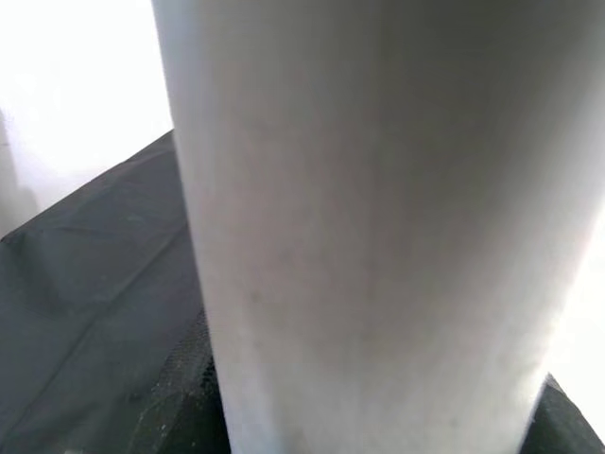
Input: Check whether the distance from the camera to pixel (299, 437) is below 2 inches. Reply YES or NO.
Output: NO
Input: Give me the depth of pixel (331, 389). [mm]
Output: I'd estimate 61 millimetres.
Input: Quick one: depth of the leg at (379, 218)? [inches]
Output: Depth: 1.9 inches.
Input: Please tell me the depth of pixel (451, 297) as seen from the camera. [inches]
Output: Around 2.1 inches.
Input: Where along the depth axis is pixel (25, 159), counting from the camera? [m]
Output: Close to 0.854 metres.
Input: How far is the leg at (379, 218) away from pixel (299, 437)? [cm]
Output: Roughly 4.0 centimetres in a straight line.
